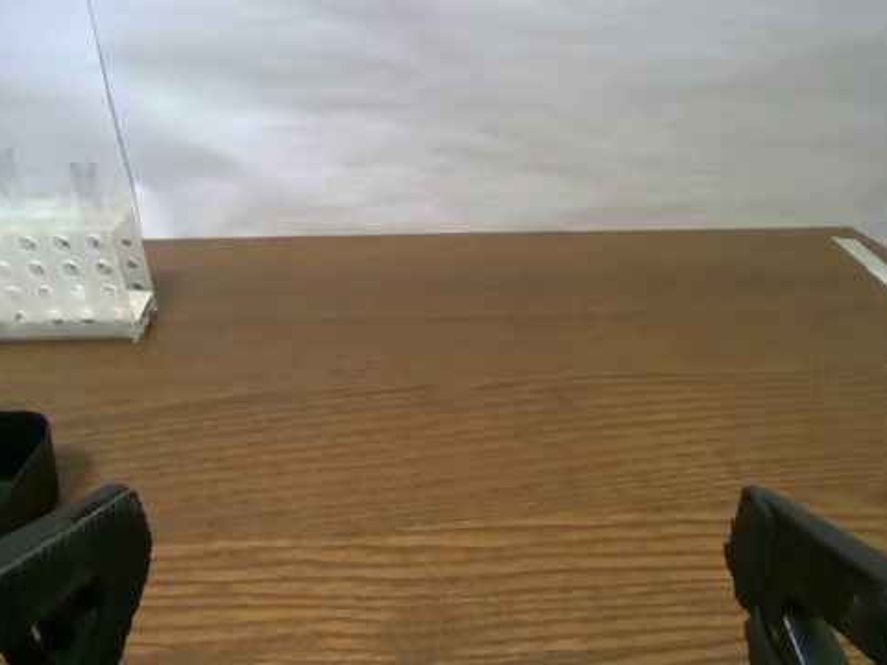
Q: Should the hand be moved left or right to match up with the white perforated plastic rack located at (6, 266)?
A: Left
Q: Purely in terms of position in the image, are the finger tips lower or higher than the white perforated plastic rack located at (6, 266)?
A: Lower
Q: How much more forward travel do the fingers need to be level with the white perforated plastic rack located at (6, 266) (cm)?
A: 28.5 centimetres
